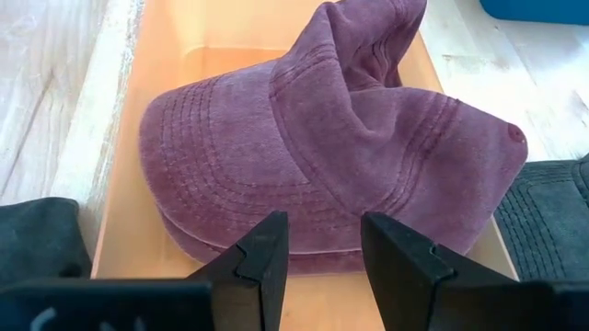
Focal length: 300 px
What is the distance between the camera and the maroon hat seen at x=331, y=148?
I'd say 14.0 cm.

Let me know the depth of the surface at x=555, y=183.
That's 20.8 cm.

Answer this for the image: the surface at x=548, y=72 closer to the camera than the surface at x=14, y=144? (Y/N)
N

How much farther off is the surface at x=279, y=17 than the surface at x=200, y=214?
Roughly 11.1 cm.

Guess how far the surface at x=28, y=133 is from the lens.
Looks like 20.8 cm.

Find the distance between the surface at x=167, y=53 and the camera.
It's roughly 22.0 cm from the lens.

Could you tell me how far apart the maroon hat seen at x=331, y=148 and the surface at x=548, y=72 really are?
approx 32.9 cm

